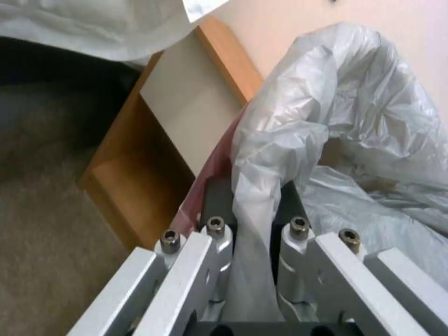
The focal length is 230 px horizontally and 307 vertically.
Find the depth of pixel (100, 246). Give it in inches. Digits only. 21.7
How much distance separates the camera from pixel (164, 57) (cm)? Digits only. 43.6
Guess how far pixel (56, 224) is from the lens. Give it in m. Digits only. 0.501
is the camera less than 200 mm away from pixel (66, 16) No.
